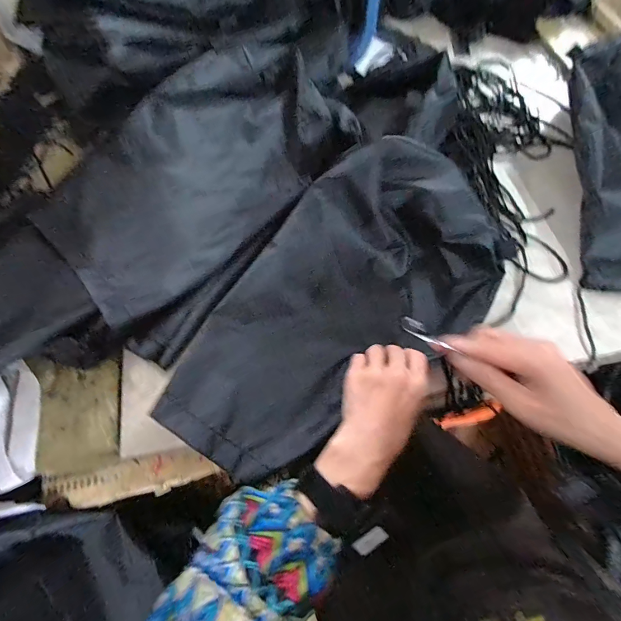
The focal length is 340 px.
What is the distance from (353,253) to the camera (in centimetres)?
42.6

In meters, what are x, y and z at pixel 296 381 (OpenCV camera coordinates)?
(-0.017, 0.084, 0.399)

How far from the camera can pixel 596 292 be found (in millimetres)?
430

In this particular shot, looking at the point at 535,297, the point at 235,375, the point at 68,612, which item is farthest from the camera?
the point at 68,612

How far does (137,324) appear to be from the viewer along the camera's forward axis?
1.320 feet

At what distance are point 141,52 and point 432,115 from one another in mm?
430

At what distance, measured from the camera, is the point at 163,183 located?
0.495 metres

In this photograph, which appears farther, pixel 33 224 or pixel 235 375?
pixel 33 224

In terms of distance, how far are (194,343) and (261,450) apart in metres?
0.143

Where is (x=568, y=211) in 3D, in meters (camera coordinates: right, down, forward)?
(0.367, -0.141, 0.483)

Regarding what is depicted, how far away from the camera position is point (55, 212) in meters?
0.486

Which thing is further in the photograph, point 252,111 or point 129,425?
point 252,111

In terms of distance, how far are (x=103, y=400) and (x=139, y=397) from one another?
0.056m

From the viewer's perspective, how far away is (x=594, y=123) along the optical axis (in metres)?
0.465

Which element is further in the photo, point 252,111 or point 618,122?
point 618,122

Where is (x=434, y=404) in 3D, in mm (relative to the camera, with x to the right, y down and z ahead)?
(164, 124, 446)

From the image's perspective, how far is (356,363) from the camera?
1.162 feet

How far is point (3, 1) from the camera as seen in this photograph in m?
0.652

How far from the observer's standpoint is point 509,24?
0.639 metres

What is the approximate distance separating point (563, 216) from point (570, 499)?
1.206 feet

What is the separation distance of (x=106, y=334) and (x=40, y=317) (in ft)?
0.444

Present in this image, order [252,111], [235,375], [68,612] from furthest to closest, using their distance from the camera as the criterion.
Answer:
[68,612] → [252,111] → [235,375]

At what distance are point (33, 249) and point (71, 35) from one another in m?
0.344
